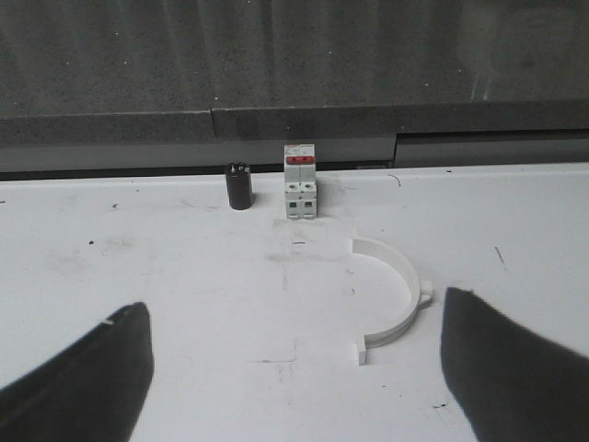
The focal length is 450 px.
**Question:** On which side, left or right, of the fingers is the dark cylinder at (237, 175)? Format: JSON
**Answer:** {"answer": "left"}

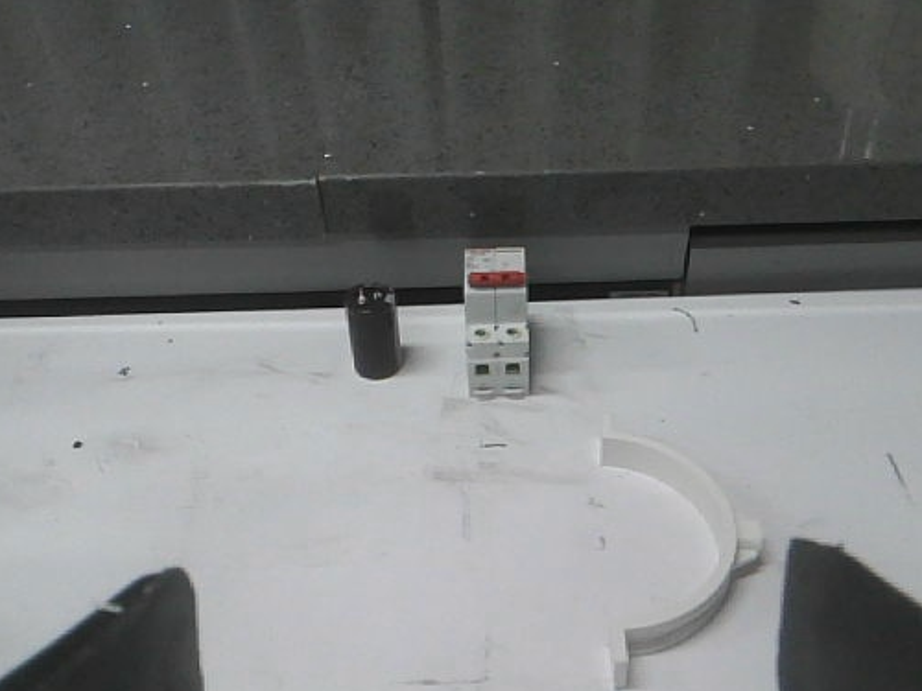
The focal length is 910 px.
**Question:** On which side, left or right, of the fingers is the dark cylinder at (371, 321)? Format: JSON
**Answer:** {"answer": "left"}

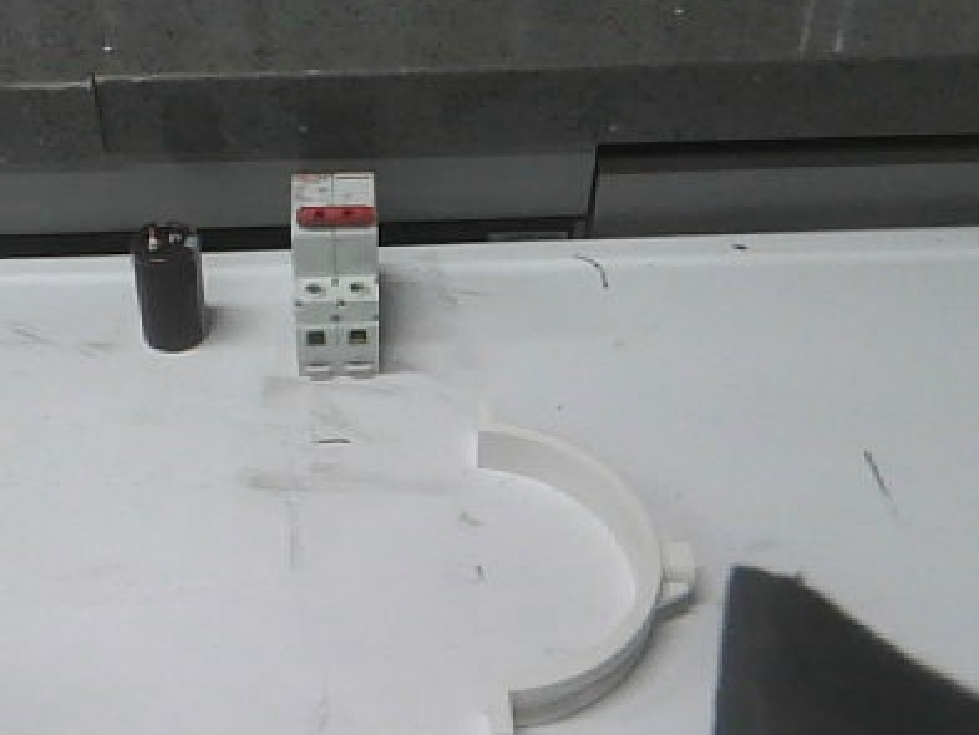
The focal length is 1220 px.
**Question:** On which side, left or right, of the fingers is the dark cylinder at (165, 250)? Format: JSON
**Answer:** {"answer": "left"}

